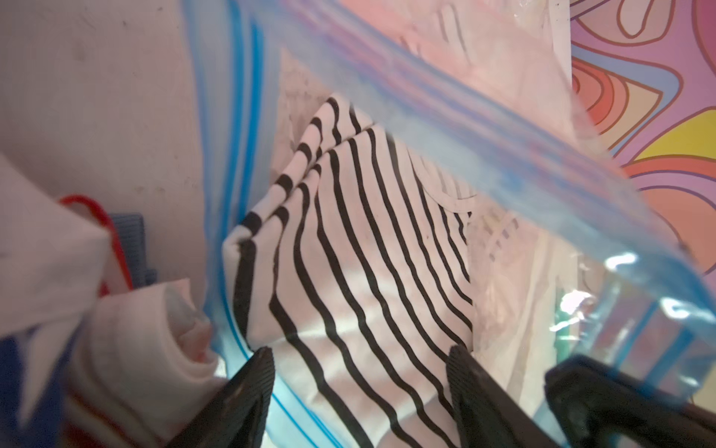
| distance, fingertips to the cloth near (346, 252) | 7 cm. |
